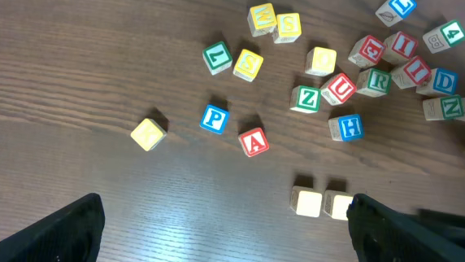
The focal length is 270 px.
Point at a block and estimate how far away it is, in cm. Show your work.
Position in the image: (396, 9)
Opposite edges: (388, 0), (405, 18)
Apparent size = √((405 − 388)² + (18 − 0)²) = 25 px
Actual size ≈ 3.3 cm
Distance = focal length × actual size / apparent size = 270 × 3.3 / 25 = 35.6 cm
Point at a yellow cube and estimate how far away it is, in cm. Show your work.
Position in the image: (249, 61)
Opposite edges: (242, 78), (253, 53)
Apparent size = √((253 − 242)² + (78 − 53)²) = 27 px
Actual size ≈ 3.5 cm
Distance = focal length × actual size / apparent size = 270 × 3.5 / 27 = 35.0 cm
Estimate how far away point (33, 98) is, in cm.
35.8
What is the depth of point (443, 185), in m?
0.37
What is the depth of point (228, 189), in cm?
36.2
